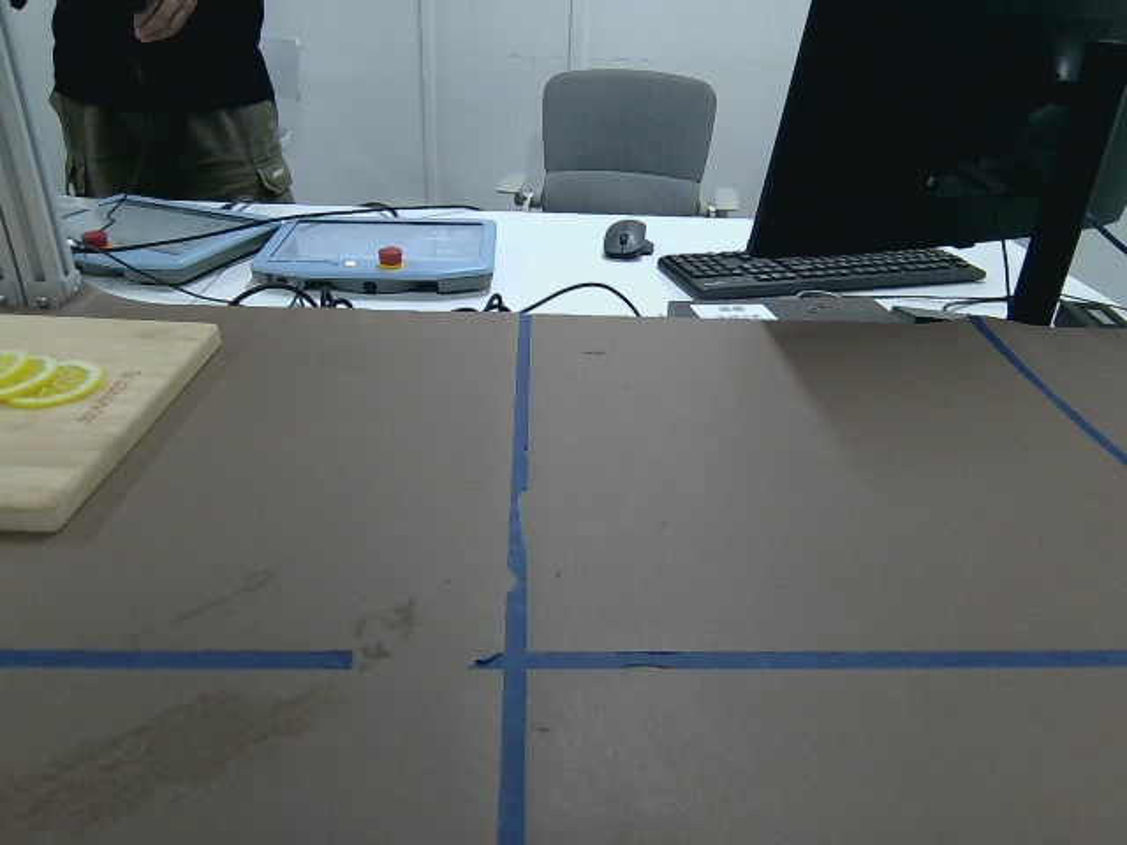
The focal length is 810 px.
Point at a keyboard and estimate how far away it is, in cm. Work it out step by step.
Pixel: (707, 273)
Endpoints: (670, 276), (983, 271)
Apparent size = sqrt((983 - 670)^2 + (276 - 271)^2) = 313 px
Real size: about 44.5 cm
Depth = focal length * real size / apparent size = 810 * 44.5 / 313 = 115.2 cm
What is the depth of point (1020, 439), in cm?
55.4
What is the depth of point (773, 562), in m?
0.428
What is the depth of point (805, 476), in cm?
50.2
